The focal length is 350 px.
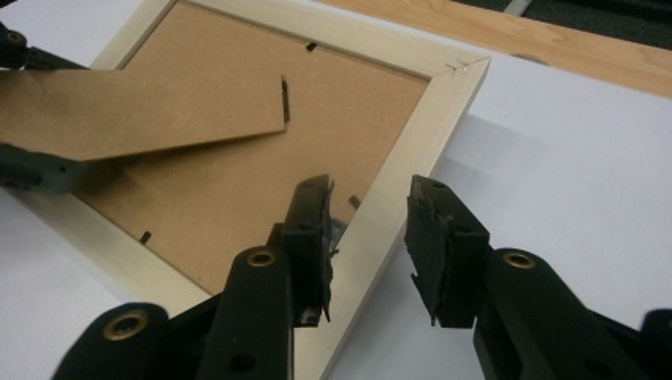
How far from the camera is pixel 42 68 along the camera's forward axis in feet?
0.605

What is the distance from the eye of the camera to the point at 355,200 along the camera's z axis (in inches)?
6.46

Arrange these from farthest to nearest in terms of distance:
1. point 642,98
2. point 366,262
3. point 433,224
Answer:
point 642,98 > point 366,262 > point 433,224

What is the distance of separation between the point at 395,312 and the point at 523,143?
0.151m

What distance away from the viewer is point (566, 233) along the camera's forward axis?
0.655ft

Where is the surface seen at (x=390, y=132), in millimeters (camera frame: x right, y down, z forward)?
(27, -29, 171)

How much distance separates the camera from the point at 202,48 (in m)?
0.222

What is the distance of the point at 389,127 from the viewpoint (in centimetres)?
17.3

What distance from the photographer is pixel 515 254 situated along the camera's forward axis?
7.2cm

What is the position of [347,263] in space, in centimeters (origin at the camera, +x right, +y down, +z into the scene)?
(0.5, 3.2, 15.1)

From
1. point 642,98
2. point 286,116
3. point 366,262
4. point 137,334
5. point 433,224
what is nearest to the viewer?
point 137,334

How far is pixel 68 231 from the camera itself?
0.610 feet

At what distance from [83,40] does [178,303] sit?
0.342 metres

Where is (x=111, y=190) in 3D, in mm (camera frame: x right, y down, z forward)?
(-127, 1, 194)

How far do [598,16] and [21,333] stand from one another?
1.850 metres

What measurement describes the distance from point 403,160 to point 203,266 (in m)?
0.104

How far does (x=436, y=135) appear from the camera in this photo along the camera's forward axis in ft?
0.533

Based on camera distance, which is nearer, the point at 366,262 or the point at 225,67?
the point at 366,262

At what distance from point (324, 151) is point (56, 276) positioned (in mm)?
181

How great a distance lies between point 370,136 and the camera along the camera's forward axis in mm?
174

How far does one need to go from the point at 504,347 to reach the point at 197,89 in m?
0.189

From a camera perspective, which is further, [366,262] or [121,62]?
[121,62]

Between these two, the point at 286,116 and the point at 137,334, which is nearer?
the point at 137,334
